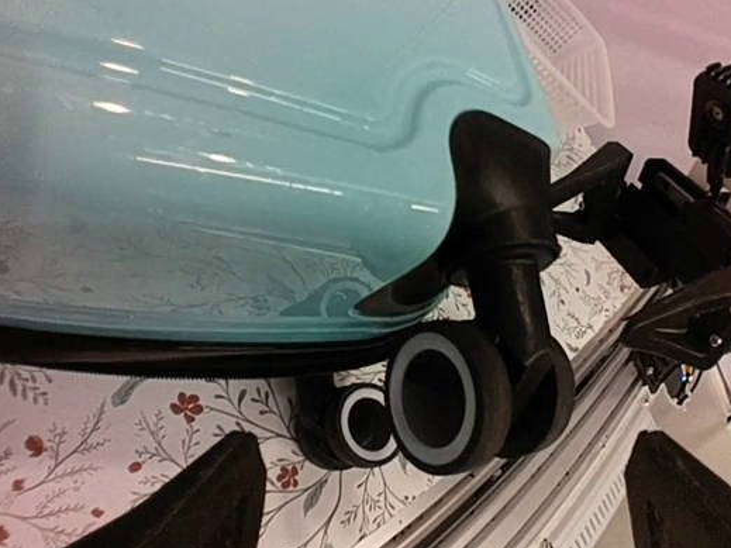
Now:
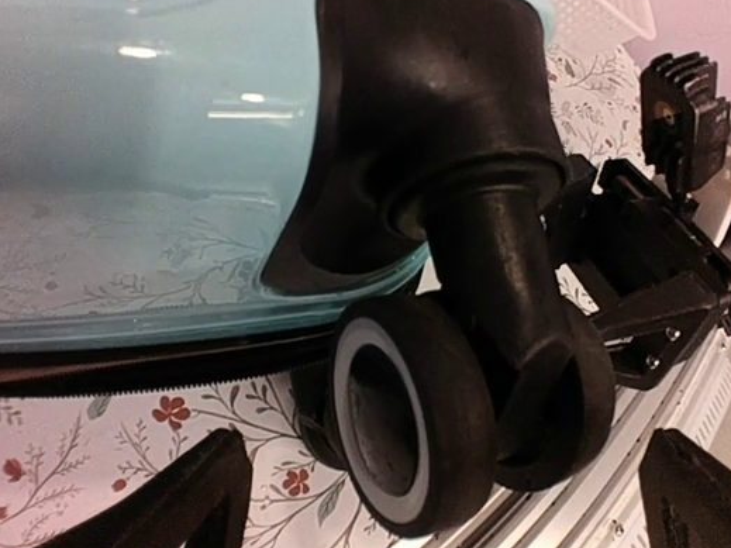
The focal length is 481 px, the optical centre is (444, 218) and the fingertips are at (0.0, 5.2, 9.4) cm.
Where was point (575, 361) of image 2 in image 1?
[553, 368]
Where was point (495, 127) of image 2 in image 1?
[524, 226]
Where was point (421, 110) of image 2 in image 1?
[485, 213]
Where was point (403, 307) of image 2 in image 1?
[457, 327]
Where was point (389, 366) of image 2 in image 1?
[444, 362]
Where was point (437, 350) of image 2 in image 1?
[482, 351]
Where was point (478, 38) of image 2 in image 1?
[519, 170]
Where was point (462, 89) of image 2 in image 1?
[510, 202]
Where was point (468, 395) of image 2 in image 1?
[498, 377]
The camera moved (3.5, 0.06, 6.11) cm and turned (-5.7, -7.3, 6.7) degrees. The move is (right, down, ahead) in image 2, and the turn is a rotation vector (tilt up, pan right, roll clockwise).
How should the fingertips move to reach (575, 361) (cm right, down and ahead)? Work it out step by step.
In image 1: (553, 368)
Lens distortion: too large to triangulate
Depth by eye ~ 9.0 cm
Right of the camera ~ 2.6 cm
Down from the camera ~ 2.8 cm
Offset = (right, down, depth) - fingertips = (2.6, 2.8, 9.0) - (0.0, 5.2, 9.4) = (2.6, -2.4, -0.4) cm
Between the fingers? no
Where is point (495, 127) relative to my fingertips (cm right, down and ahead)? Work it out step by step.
In image 1: (524, 226)
Lens distortion: small
Corrected for the turn = (524, 226) rotated by (5.7, 7.3, -6.7) degrees = (587, 164)
Parallax in x = 587 - 495 = 92 px
Pixels from centre = 587 - 444 = 143 px
Depth = (focal length * move right - pixels from centre * move ahead) / parallax = (481 * 3.5 - 143 * 6.11) / 92 = (1683.5 - 873.73) / 92 = 809.77 / 92 = 8.8 cm
Right of the camera = (x - centre x) * depth / focal length = (495 - 444) * 8.8 / 481 = 0.9 cm
Down from the camera = (y - centre y) * depth / focal length = (127 - 218) * 8.8 / 481 = -1.7 cm
Offset = (right, down, depth) - fingertips = (0.9, -1.7, 8.8) - (0.0, 5.2, 9.4) = (0.9, -6.9, -0.6) cm
Between the fingers? no
